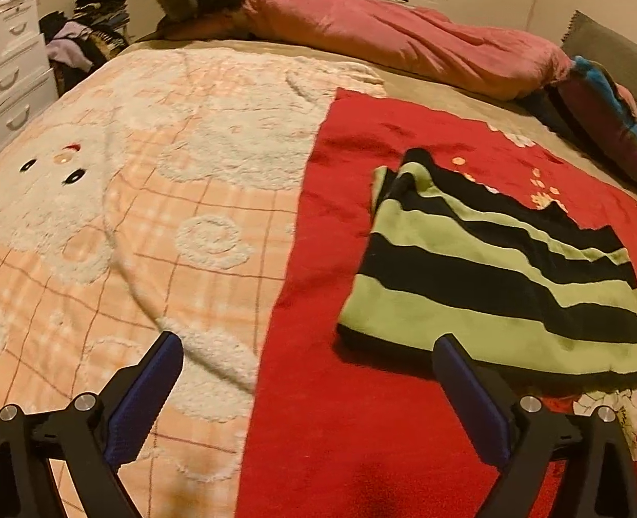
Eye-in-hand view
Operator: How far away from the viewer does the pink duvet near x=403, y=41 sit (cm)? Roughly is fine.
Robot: 63 cm
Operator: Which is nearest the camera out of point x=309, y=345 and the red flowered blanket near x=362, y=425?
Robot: the red flowered blanket near x=362, y=425
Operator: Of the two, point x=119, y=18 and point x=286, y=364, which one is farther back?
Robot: point x=119, y=18
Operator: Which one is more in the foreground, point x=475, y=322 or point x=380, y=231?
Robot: point x=475, y=322
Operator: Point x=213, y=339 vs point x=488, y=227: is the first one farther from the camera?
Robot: no
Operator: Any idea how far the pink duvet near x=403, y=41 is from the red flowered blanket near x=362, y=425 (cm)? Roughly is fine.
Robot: 81 cm
